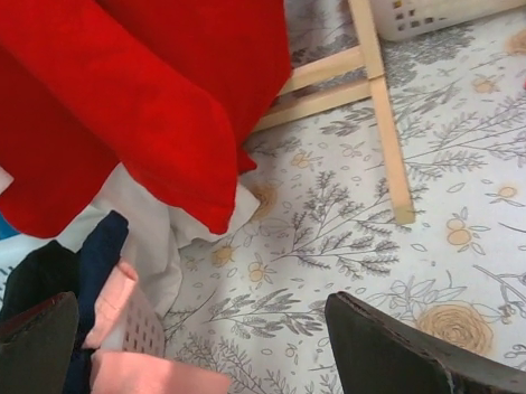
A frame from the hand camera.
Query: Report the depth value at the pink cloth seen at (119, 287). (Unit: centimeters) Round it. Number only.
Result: 23
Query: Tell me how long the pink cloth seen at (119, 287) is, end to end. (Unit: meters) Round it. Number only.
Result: 0.05
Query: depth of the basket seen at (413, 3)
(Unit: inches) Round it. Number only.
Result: 14
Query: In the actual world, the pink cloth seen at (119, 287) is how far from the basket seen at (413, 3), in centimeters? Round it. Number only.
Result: 32
